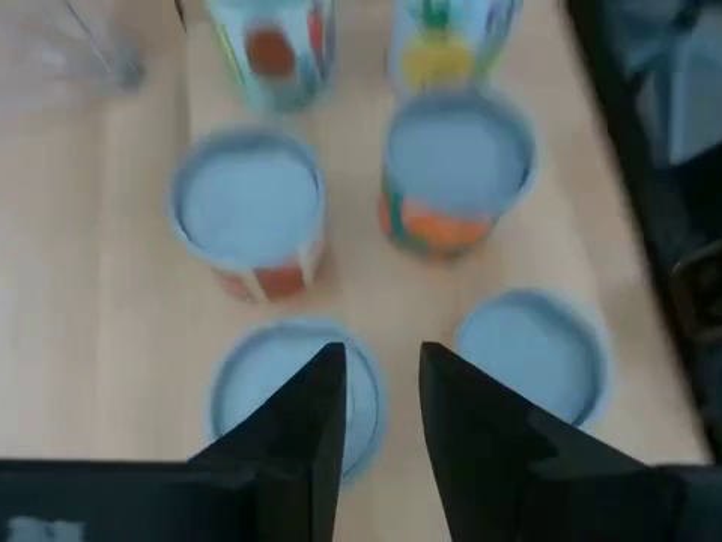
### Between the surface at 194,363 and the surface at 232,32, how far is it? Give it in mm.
about 172 millimetres

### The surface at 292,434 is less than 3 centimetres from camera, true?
no

